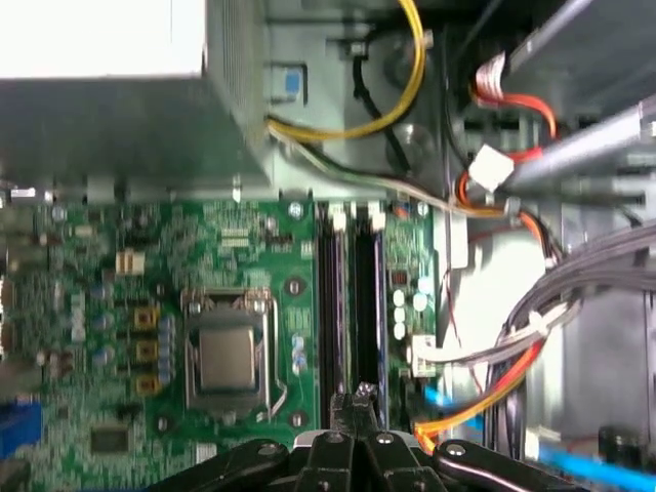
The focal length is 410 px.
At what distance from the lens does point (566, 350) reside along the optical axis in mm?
254

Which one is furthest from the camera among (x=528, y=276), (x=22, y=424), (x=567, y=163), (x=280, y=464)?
(x=528, y=276)

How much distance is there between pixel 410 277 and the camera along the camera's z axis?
23.1 cm

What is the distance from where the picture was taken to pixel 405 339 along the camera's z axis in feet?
0.739

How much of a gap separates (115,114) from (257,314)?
0.445 feet

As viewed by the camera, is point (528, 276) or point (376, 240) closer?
point (376, 240)

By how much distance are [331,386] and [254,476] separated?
141 mm

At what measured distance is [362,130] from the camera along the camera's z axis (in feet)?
0.645

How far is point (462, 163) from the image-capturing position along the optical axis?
240mm

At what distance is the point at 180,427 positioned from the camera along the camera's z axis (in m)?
0.226

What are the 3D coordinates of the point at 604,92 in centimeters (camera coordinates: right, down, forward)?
(14.0, -8.0, 20.2)

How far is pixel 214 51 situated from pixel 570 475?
9.36 inches

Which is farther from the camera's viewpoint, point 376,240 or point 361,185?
point 361,185

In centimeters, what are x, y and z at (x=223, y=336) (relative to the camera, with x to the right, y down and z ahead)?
(-5.6, 4.7, 22.3)

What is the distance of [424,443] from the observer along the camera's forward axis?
197 mm

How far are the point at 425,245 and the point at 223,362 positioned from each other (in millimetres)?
130

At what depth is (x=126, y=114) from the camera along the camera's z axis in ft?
0.375

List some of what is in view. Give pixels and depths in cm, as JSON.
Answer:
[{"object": "grey power supply", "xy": [103, 123], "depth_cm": 12.2}, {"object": "silver CPU", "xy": [227, 359], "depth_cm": 22.2}, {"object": "green motherboard", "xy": [103, 337], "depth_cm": 22.6}]
